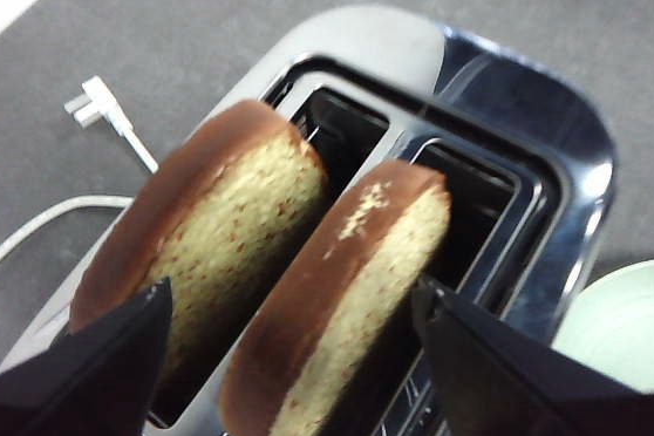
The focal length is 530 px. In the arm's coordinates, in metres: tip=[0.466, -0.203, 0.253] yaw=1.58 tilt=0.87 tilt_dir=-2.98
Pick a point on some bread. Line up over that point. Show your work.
Bread: pixel (349, 298)
Going straight down, the gripper lands at: (301, 307)
Offset right in the picture: about 0.012 m
Offset up in the picture: about 0.003 m
Picture right, in the arm's axes = (cos(yaw), sin(yaw)) = (cos(1.58), sin(1.58)) = (-0.009, 1.000)
Picture up, in the arm's axes = (-sin(yaw), cos(yaw)) = (-1.000, -0.009)
Move = offset right * picture right + offset up * picture up = 0.012 * (-0.009, 1.000) + 0.003 * (-1.000, -0.009) = (-0.003, 0.012) m
Goal = tip + move = (0.466, -0.203) + (-0.003, 0.012) = (0.463, -0.191) m
Length of the move = sqrt((-0.003)^2 + 0.012^2) = 0.012 m
Lined up before moving (within 0.02 m)? 0.012 < 0.02, so yes
